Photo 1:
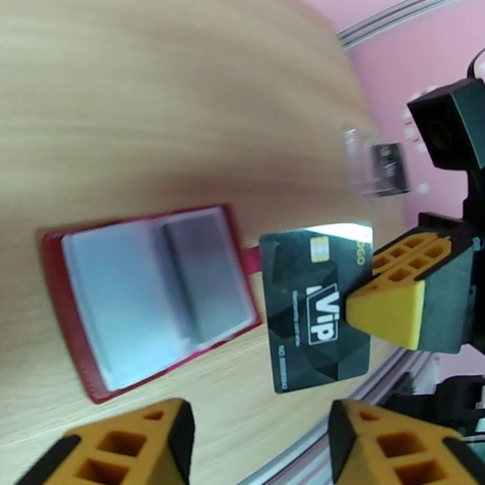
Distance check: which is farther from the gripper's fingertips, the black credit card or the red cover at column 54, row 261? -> The red cover.
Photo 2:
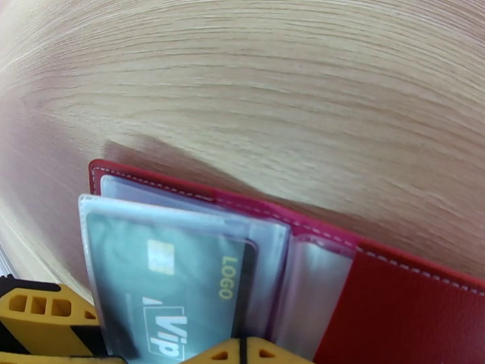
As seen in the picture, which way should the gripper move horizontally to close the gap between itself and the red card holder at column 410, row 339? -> Right.
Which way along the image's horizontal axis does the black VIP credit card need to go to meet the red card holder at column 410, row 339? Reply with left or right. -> Right.
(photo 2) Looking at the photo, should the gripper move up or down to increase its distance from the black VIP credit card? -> Down.
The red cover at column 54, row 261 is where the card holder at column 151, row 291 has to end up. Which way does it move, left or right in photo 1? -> Left.
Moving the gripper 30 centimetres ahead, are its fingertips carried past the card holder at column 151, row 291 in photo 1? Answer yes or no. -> Yes.
